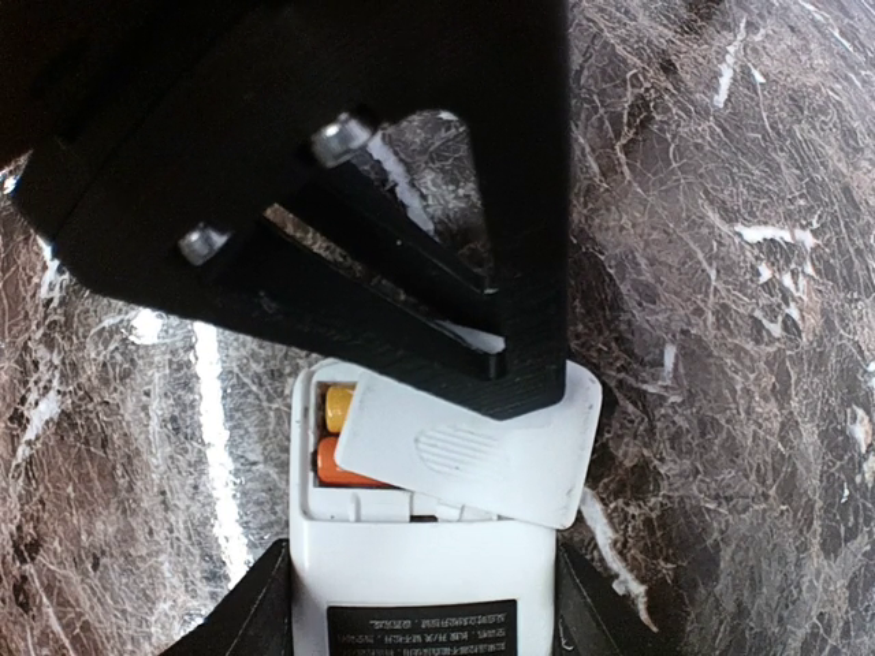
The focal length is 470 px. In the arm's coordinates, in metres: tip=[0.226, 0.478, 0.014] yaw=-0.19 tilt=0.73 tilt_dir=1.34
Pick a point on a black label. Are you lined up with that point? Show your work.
Black label: at (472, 629)
Spot straight below the gripper: (426, 566)
Gap right in the picture ≈ 0.008 m
Gap up in the picture ≈ -0.011 m
Picture right, in the arm's axes = (cos(yaw), sin(yaw)) = (cos(-0.19), sin(-0.19)) = (0.982, -0.189)
Picture up, in the arm's axes = (-sin(yaw), cos(yaw)) = (0.189, 0.982)
Move = gap right × picture right + gap up × picture up = 0.008 × (0.982, -0.189) + (-0.011) × (0.189, 0.982) = (0.006, -0.012) m
Target = tip + move = (0.226, 0.478) + (0.006, -0.012) = (0.232, 0.466) m
Distance to move = √(0.006² + (-0.012)²) = 0.013 m
Lined up (within 0.02 m)? 0.013 < 0.02, so yes
